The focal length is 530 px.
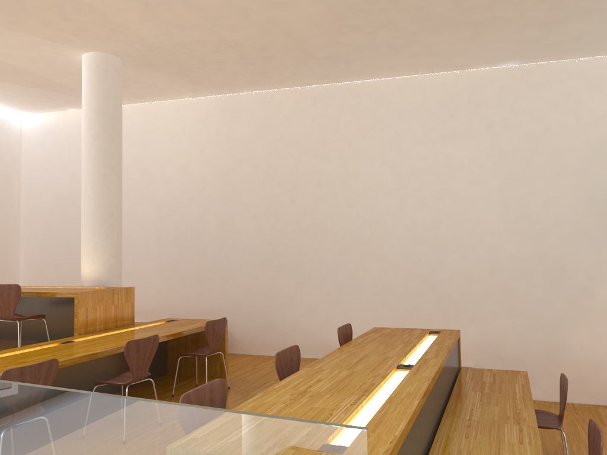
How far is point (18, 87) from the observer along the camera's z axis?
274 inches

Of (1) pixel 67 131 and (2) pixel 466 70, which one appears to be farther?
(1) pixel 67 131

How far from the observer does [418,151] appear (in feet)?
20.3

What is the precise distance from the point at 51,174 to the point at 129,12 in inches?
164

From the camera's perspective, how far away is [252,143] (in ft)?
22.8

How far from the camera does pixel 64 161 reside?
8111 millimetres

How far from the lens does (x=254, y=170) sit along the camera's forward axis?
6.93 meters

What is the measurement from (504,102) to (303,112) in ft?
7.87

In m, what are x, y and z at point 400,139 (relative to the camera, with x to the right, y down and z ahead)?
(1.15, -1.05, 6.26)

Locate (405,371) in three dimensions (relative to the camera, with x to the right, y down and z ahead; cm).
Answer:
(60, 85, 310)

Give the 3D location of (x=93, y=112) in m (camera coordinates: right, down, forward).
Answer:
(-2.29, -1.25, 5.72)

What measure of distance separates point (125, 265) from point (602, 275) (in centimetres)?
608

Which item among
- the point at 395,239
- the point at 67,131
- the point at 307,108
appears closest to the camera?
the point at 395,239

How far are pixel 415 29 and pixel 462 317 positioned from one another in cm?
312

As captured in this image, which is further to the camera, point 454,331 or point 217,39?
point 217,39

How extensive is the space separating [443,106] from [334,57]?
1402 mm

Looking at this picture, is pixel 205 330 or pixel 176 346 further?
pixel 176 346

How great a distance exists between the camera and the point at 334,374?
2.94 m

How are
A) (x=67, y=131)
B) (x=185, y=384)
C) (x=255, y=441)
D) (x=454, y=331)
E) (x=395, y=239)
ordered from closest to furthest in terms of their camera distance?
1. (x=255, y=441)
2. (x=454, y=331)
3. (x=185, y=384)
4. (x=395, y=239)
5. (x=67, y=131)

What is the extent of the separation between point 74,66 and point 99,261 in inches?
94.3

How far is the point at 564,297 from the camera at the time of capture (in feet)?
18.2

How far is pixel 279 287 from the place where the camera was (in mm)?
6730

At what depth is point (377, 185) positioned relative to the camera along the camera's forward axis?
633cm
